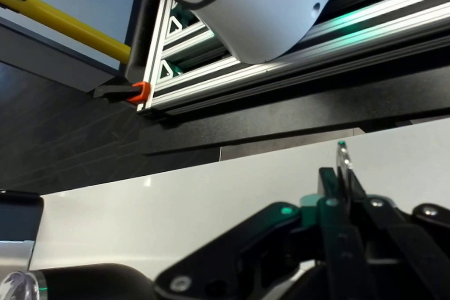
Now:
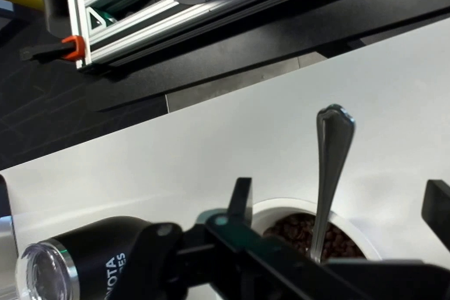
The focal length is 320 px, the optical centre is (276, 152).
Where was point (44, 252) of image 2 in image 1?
[24, 284]
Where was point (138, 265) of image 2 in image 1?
on the gripper
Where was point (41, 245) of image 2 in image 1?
[25, 276]
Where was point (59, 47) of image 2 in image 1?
[127, 90]
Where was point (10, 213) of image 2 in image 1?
[34, 239]
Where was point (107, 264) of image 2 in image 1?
out of view
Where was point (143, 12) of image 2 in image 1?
[207, 67]
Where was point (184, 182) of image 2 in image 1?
[198, 242]
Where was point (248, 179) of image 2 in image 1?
moved
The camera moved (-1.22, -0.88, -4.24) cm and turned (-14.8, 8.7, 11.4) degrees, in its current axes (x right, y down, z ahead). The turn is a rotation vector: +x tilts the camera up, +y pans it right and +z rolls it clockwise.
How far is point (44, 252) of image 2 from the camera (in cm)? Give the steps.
Match in image 1: (24, 284)
Lens distortion: small
Corrected for the turn = (24, 284) rotated by (14.8, -8.7, -11.4) degrees = (-10, 258)
Parallax in x = -10 - 44 = -54 px
Pixels from centre = -10 - 276 = -286 px
Depth = (focal length · move right - pixels from centre · move ahead) / parallax = (320 · (-1.22) - (-286) · (-4.24)) / (-54) = (-390.4 - 1212.64) / (-54) = -1603.04 / (-54) = 29.7 cm
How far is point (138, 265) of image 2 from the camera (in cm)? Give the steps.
Match in image 1: it moves with the camera, so can't triangulate
Estimated depth ≈ 9.1 cm
